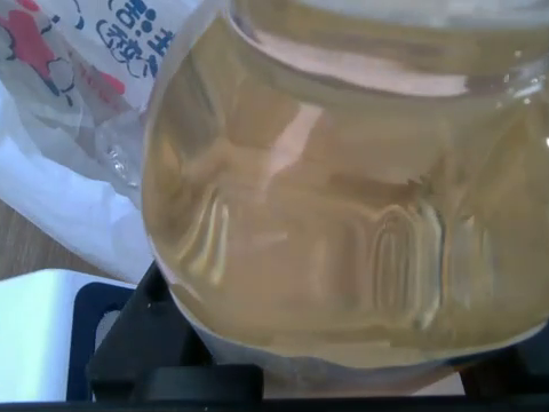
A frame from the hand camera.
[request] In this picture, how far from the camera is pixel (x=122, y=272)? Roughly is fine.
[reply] 21cm.
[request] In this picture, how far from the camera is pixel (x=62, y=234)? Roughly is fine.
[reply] 19cm.
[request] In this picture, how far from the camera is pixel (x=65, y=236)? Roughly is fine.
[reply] 19cm.
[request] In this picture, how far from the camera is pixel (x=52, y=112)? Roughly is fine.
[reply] 27cm.
